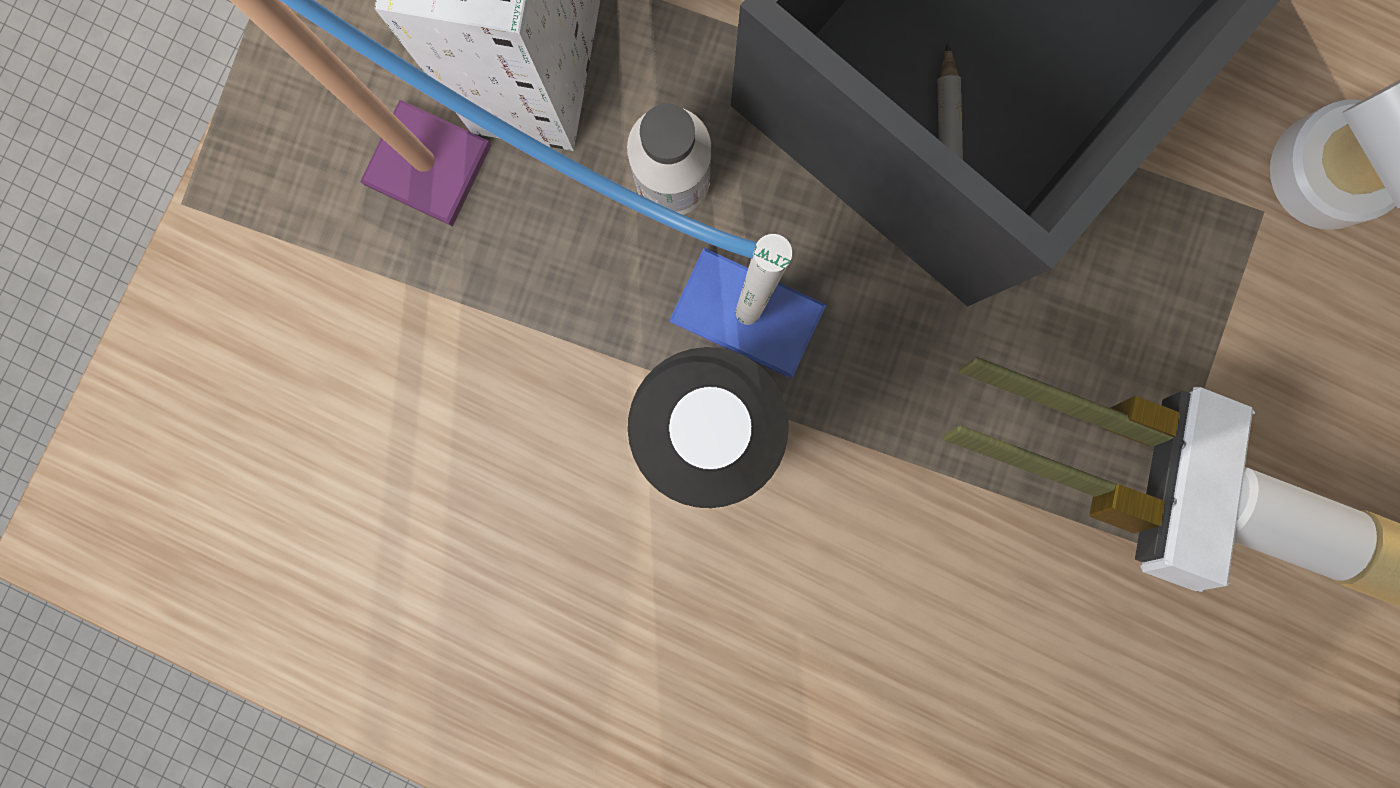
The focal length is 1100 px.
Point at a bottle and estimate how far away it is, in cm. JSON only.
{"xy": [708, 427], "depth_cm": 40.4}
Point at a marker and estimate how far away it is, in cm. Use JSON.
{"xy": [950, 105], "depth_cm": 69.3}
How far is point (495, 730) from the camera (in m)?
0.699
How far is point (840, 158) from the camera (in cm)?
63.4
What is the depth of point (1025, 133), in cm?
70.7
